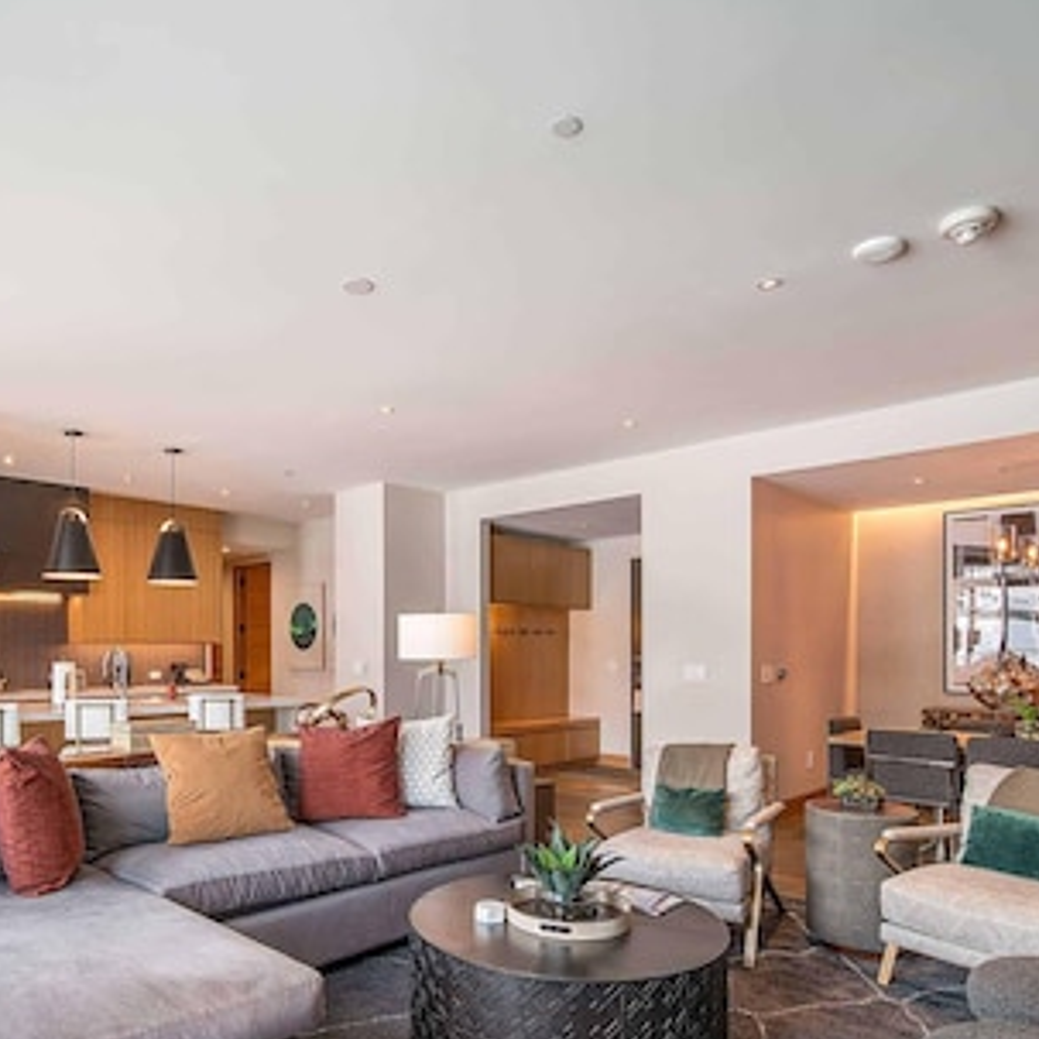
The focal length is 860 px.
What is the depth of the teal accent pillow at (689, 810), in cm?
401.2
